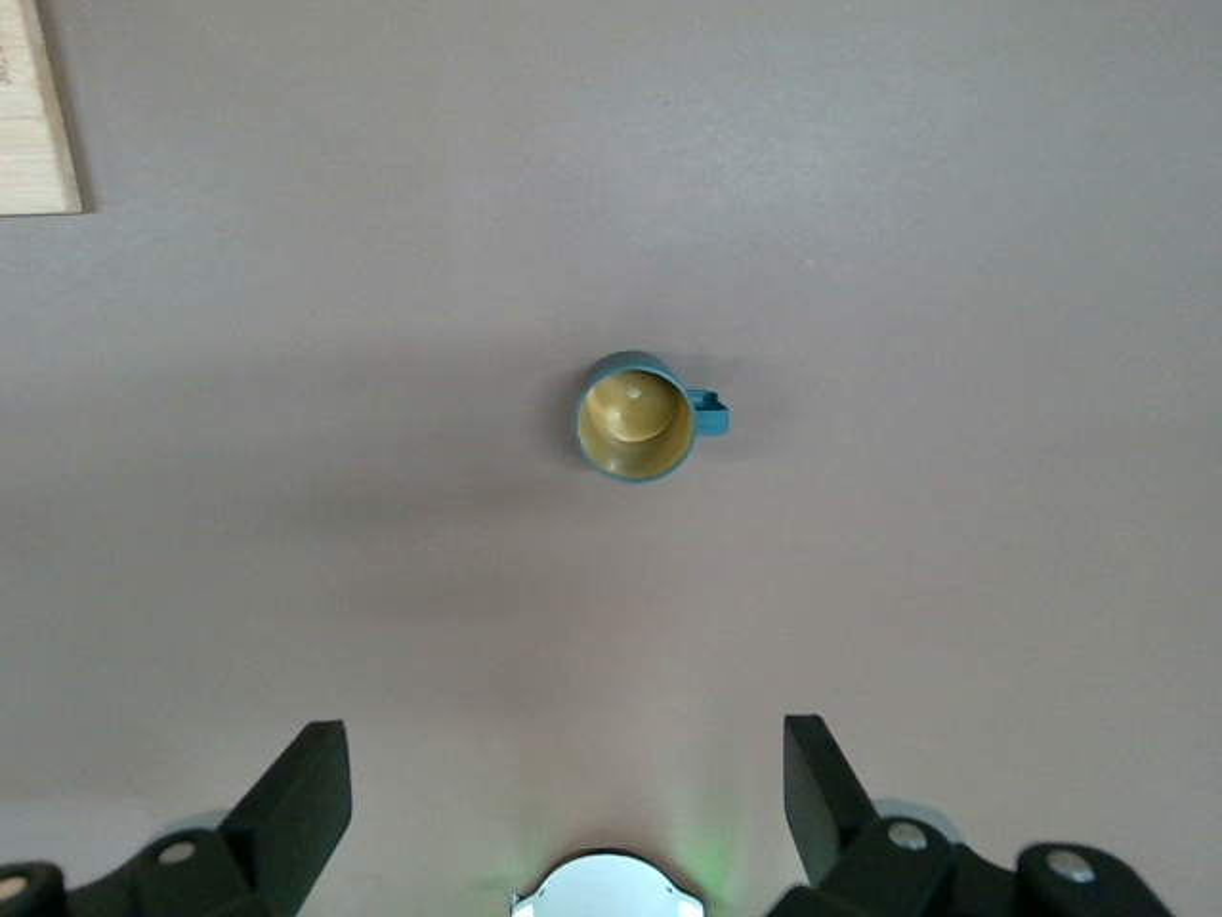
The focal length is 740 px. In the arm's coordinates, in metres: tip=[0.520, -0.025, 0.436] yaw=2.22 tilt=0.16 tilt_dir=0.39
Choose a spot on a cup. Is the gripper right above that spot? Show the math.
Cup: pixel (638, 421)
Where the gripper would land: (618, 391)
Gap right in the image ≈ 0.015 m
Gap up in the image ≈ -0.024 m
Image right, in the arm's axes = (cos(yaw), sin(yaw)) = (cos(2.22), sin(2.22)) = (-0.605, 0.797)
Image up, in the arm's axes = (-sin(yaw), cos(yaw)) = (-0.797, -0.605)
Move = gap right × image right + gap up × image up = 0.015 × (-0.605, 0.797) + (-0.024) × (-0.797, -0.605) = (0.010, 0.026) m
New position = tip + move = (0.520, -0.025) + (0.010, 0.026) = (0.530, 0.001) m
Length of the move = √(0.010² + 0.026²) = 0.028 m
Lined up (within 0.02 m)? 0.028 ≥ 0.02, so no
